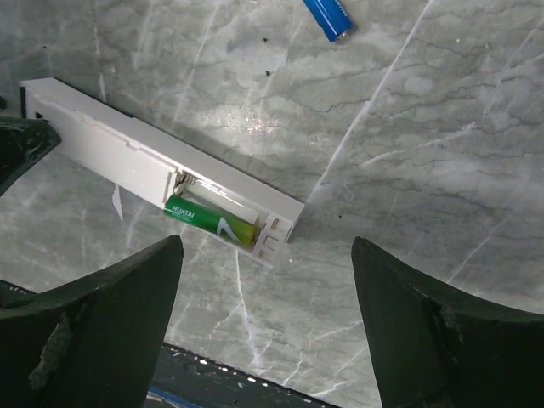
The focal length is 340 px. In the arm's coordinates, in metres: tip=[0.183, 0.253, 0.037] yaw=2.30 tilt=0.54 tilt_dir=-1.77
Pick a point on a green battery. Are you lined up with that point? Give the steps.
Green battery: pixel (229, 227)
Where the gripper would land: (269, 239)
Offset right in the image ≈ -0.019 m
Offset up in the image ≈ 0.005 m
Image right, in the arm's axes = (cos(yaw), sin(yaw)) = (cos(2.30), sin(2.30)) = (-0.666, 0.746)
Image up, in the arm's axes = (-sin(yaw), cos(yaw)) = (-0.746, -0.666)
Move = offset right × image right + offset up × image up = -0.019 × (-0.666, 0.746) + 0.005 × (-0.746, -0.666) = (0.009, -0.018) m
Goal = tip + move = (0.183, 0.253) + (0.009, -0.018) = (0.192, 0.235) m
Length of the move = √(0.009² + (-0.018)²) = 0.02012 m
Lined up (within 0.02 m)? 0.02012 ≥ 0.02, so no
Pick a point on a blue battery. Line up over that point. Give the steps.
Blue battery: pixel (329, 13)
Where the gripper would land: (269, 239)
Offset right in the image ≈ 0.019 m
Offset up in the image ≈ 0.092 m
Image right, in the arm's axes = (cos(yaw), sin(yaw)) = (cos(2.30), sin(2.30)) = (-0.666, 0.746)
Image up, in the arm's axes = (-sin(yaw), cos(yaw)) = (-0.746, -0.666)
Move = offset right × image right + offset up × image up = 0.019 × (-0.666, 0.746) + 0.092 × (-0.746, -0.666) = (-0.081, -0.047) m
Goal = tip + move = (0.183, 0.253) + (-0.081, -0.047) = (0.102, 0.206) m
Length of the move = √((-0.081)² + (-0.047)²) = 0.094 m
Already lined up (within 0.02 m)? 0.094 ≥ 0.02, so no
